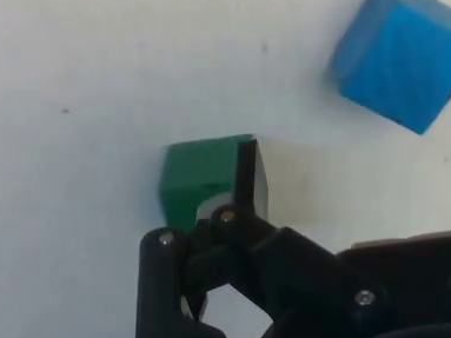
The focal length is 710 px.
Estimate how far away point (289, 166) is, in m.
0.41
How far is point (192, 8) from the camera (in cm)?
36.0
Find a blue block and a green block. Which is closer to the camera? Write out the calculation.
Blue block: at (409, 48), depth ≈ 32.1 cm
Green block: at (212, 172), depth ≈ 37.1 cm
Comparison: 32.1 < 37.1
Closer to the camera: blue block
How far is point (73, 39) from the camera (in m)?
0.37
